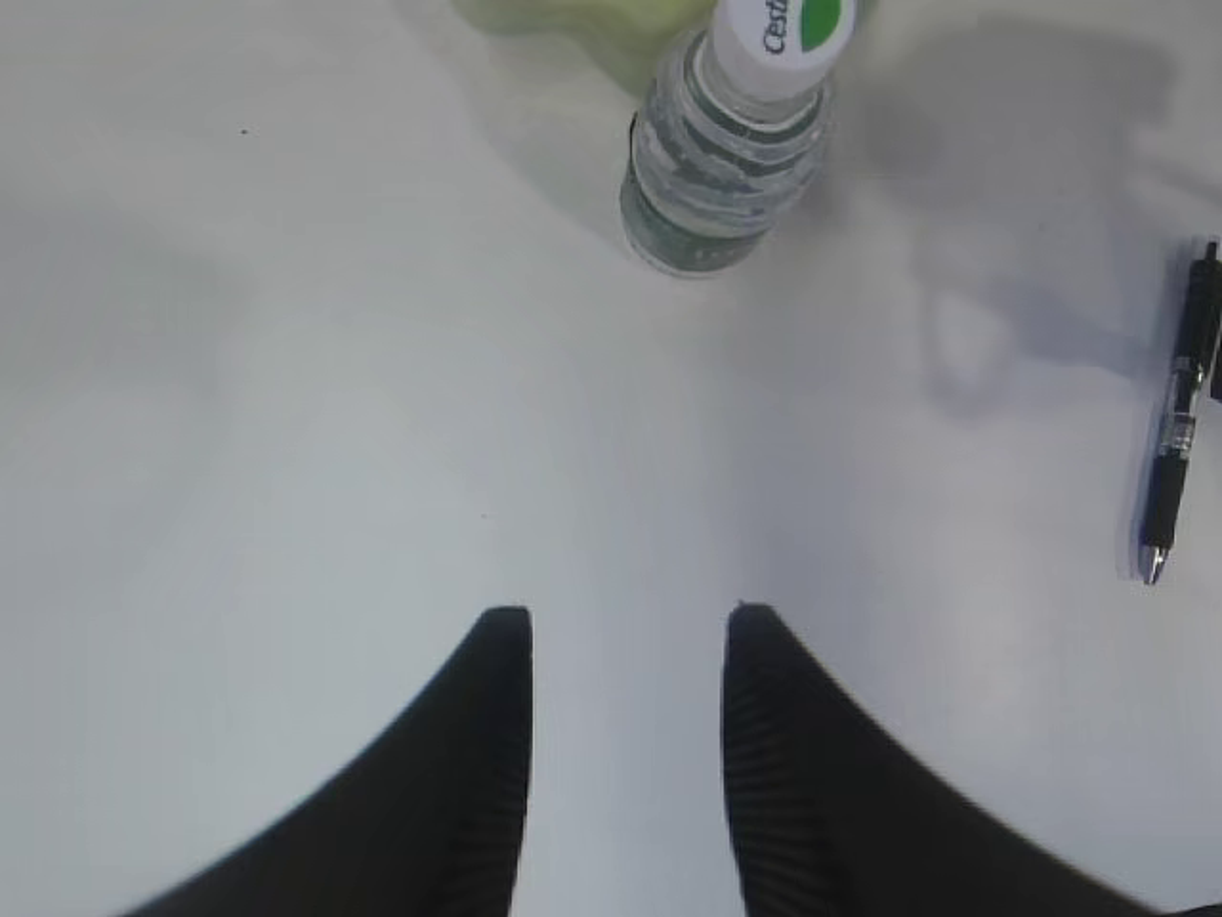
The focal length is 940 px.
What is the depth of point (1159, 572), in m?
0.397
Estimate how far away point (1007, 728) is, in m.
0.394
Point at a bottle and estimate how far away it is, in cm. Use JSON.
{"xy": [728, 144], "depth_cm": 26.3}
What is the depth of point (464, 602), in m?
0.387
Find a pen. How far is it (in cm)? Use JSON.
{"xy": [1203, 306], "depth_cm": 39.9}
